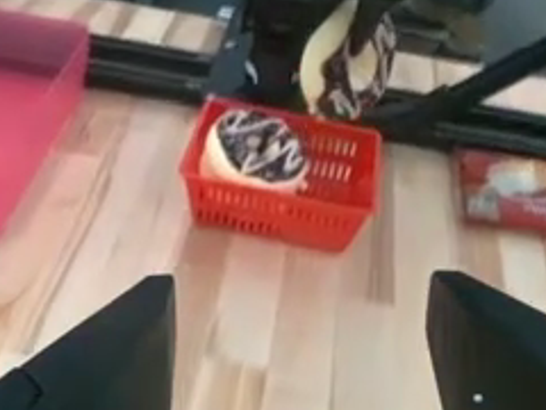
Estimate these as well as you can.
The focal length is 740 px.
* **the chocolate-iced doughnut at [251, 144] real width (metres):** 0.081
* **depth to the chocolate-iced doughnut at [251, 144] (metres):** 0.586
* **d(the chocolate-iced doughnut at [251, 144], the red basket at [312, 219]) (metres):** 0.077
